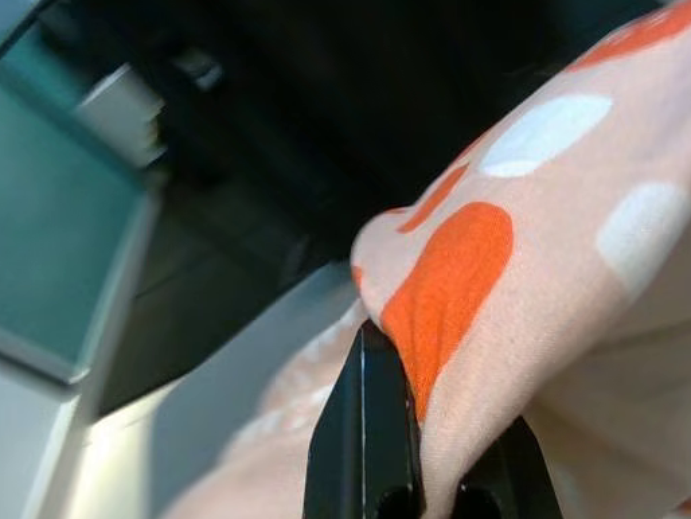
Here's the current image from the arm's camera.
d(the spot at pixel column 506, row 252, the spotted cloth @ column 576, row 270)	0.010 meters
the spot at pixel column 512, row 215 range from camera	0.073 meters
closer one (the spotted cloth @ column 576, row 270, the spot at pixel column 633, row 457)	the spotted cloth @ column 576, row 270
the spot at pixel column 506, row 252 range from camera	0.070 meters
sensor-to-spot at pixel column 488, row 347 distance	0.064 meters
